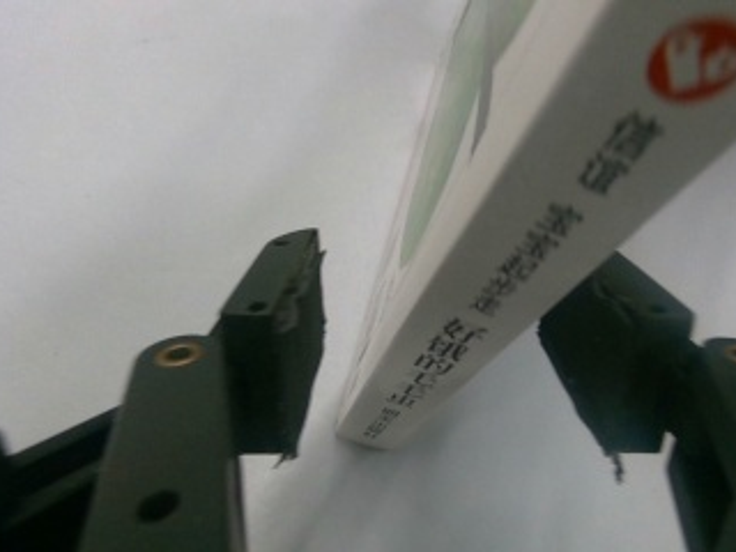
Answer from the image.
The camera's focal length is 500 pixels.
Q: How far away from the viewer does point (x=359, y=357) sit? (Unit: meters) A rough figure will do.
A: ~0.12 meters.
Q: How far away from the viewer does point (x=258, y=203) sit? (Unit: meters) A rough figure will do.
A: ~0.17 meters.
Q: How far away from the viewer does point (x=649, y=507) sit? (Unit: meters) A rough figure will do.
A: ~0.13 meters.
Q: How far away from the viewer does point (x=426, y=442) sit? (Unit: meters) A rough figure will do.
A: ~0.13 meters.
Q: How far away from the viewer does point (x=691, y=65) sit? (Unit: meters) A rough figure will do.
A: ~0.04 meters.
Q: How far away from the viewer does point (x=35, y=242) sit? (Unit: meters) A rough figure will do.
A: ~0.15 meters.
